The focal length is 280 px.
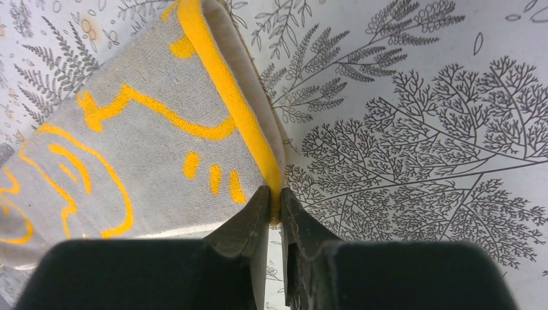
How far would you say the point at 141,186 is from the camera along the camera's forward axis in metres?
0.216

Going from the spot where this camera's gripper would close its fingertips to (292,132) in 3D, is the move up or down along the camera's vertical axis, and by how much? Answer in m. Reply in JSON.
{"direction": "up", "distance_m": 0.031}

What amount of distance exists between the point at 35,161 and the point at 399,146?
0.318m

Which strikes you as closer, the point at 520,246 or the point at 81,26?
the point at 520,246

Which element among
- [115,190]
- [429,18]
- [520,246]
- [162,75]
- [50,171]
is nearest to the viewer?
[429,18]

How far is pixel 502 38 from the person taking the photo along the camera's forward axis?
3.93 inches

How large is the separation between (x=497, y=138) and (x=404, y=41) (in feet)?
0.180

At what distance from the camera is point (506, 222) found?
0.125m

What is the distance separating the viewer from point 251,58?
14.3 cm

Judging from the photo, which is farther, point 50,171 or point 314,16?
point 50,171

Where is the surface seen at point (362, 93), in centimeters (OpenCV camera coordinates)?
(3.9, -3.0, 12.8)

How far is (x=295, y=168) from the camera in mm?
160

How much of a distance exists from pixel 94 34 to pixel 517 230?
0.261 metres

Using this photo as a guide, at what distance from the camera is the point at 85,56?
195mm

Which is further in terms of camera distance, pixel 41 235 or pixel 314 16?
pixel 41 235

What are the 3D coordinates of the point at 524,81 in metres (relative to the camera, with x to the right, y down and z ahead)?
(0.091, -0.029, 0.102)

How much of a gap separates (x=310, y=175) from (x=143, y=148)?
0.120 metres

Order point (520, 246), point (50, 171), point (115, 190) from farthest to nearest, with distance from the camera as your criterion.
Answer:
point (50, 171) > point (115, 190) > point (520, 246)

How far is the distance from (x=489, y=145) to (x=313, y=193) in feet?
0.281

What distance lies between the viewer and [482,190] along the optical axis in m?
0.123

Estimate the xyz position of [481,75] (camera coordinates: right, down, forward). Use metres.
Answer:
(0.079, -0.032, 0.107)

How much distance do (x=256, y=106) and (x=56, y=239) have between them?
34.1 cm

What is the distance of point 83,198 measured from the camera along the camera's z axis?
0.862ft

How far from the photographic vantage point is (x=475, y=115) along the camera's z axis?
0.113 m

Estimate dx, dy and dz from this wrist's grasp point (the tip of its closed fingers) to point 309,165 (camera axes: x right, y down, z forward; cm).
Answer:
(1.9, -1.4, 0.6)

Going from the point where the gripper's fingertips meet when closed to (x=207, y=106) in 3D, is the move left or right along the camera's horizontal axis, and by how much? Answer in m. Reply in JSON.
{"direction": "left", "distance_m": 0.038}

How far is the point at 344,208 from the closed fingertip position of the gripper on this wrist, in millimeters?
41
